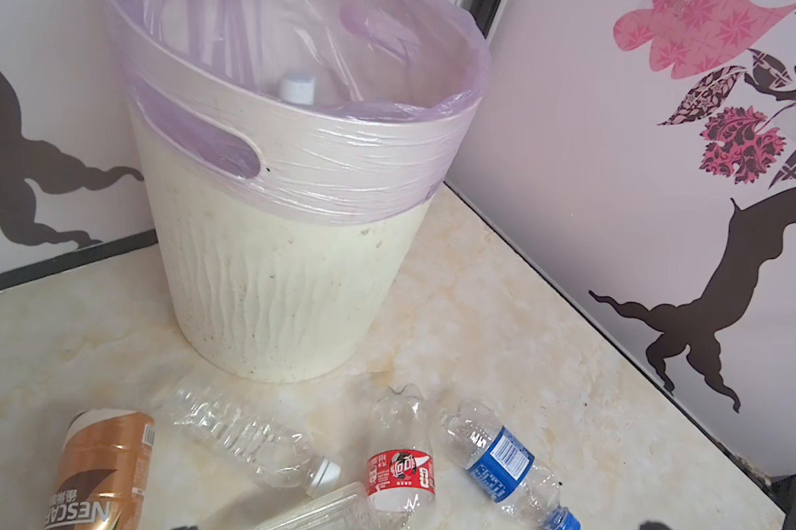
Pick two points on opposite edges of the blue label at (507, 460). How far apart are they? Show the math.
Real size ≈ 5.5 cm
Edges: (483, 490), (521, 443)
Size in pixels = sqrt((521 - 483)^2 + (490 - 443)^2) = 60 px
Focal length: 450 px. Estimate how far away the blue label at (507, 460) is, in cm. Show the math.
Distance from the camera = focal length * real size / size in pixels = 450 * 5.5 / 60 = 41.2 cm
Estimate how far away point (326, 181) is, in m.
0.27
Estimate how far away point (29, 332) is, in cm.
41.9
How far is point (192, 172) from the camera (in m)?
0.28
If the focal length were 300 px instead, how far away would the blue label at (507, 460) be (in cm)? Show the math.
Distance from the camera = focal length * real size / size in pixels = 300 * 5.5 / 60 = 27.5 cm
